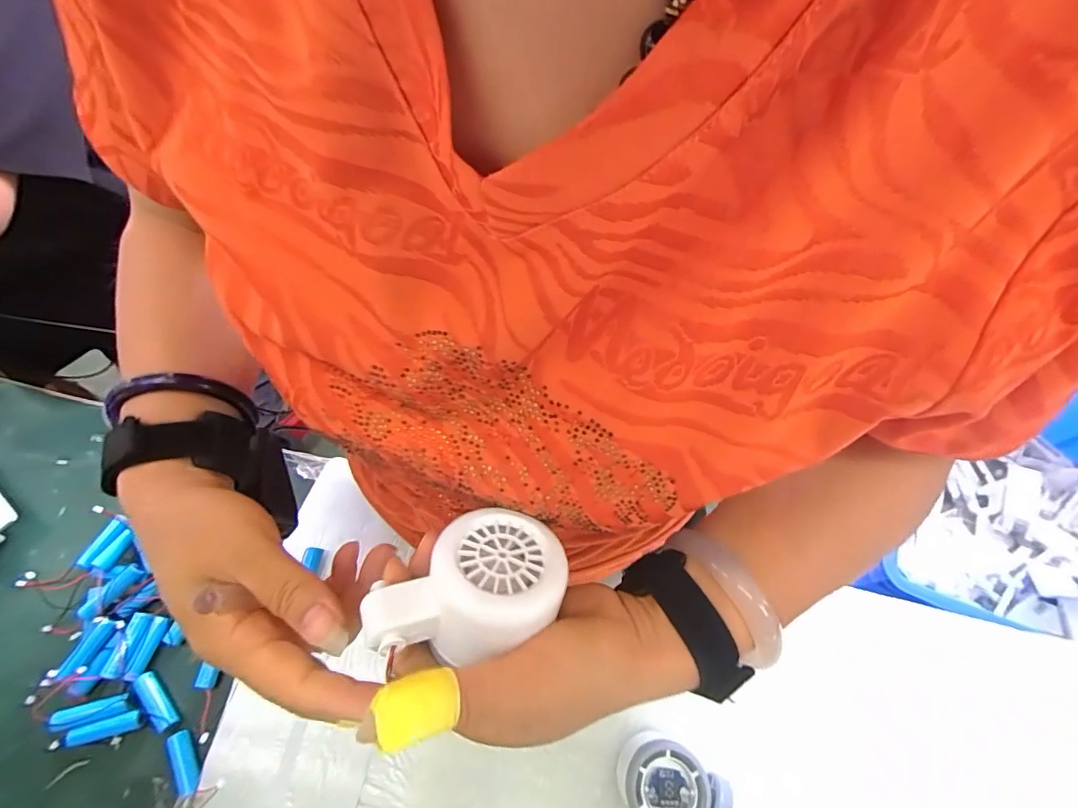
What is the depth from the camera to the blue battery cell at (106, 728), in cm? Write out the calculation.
Opposite edges: (61, 743), (141, 717)
Physical size across the view ~ 6.6 cm
Size in pixels = sqrt((141 - 61)**2 + (743 - 717)**2) = 84 px
Focal length ~ 490 px
Depth = focal length * physical size / size in pixels = 490 * 6.6 / 84 = 38.5 cm
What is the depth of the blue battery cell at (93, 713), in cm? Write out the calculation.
Opposite edges: (46, 725), (128, 701)
Physical size across the view ~ 6.6 cm
Size in pixels = sqrt((128 - 46)**2 + (725 - 701)**2) = 85 px
Depth = focal length * physical size / size in pixels = 490 * 6.6 / 85 = 38.0 cm
